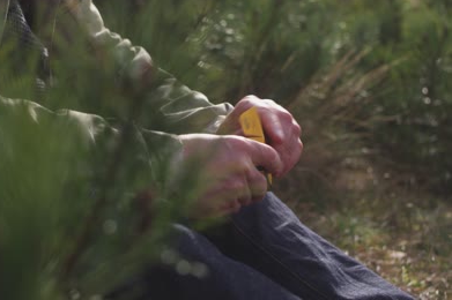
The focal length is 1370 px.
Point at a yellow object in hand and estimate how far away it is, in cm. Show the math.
Pixel: (253, 132)
Opposite edges: (247, 110), (271, 185)
Size in pixels = √((271 − 247)² + (185 − 110)²) = 79 px
True size ≈ 10.0 cm
Depth = focal length × true size ÷ size in pixels = 1370 × 10.0 ÷ 79 = 173.4 cm
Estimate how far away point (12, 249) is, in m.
1.03
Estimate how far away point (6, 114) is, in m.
1.08
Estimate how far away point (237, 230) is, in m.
1.73
